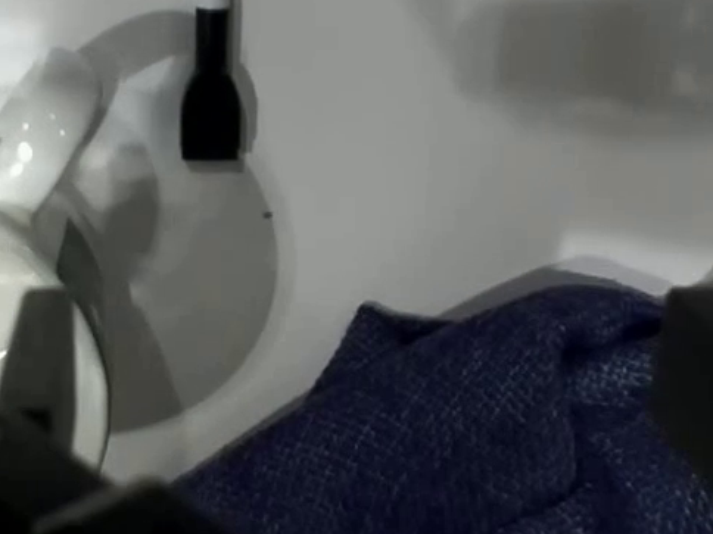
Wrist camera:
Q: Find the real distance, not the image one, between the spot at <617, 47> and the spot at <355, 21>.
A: 3.2 inches.
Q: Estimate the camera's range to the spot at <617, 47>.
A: 13.4 inches.
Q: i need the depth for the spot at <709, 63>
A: 13.7 inches.
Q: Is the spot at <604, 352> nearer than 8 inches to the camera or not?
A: Nope.
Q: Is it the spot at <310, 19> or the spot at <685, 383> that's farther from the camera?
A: The spot at <310, 19>.
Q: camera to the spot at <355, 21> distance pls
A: 12.6 inches.
